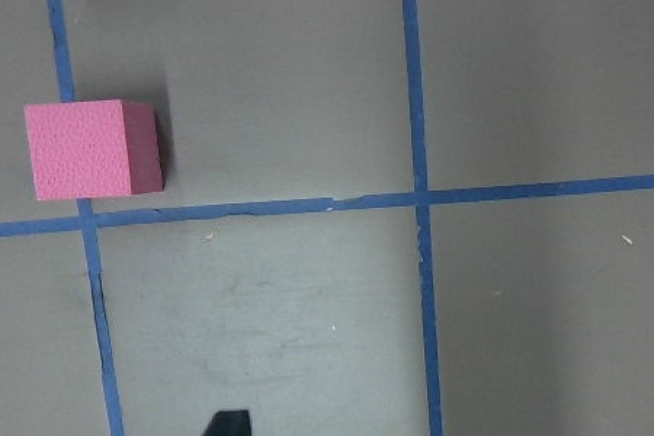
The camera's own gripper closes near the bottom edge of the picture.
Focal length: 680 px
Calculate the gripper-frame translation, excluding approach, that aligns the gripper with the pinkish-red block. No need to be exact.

Needs 0.21 m left and 0.05 m up to point at the pinkish-red block.

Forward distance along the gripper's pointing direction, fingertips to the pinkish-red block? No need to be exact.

Still 0.27 m.

